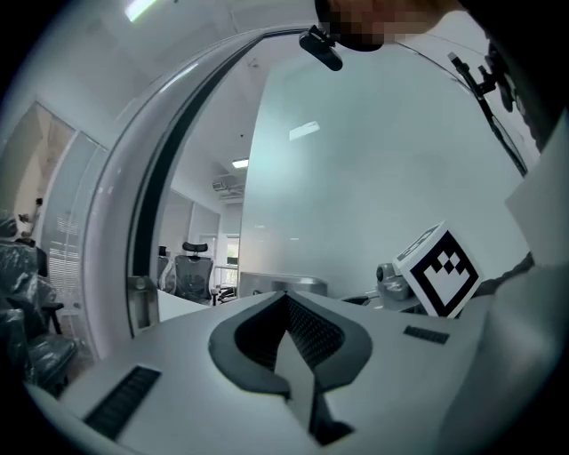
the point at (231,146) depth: 3.09 meters
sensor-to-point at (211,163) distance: 3.64 meters
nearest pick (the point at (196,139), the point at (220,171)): the point at (196,139)
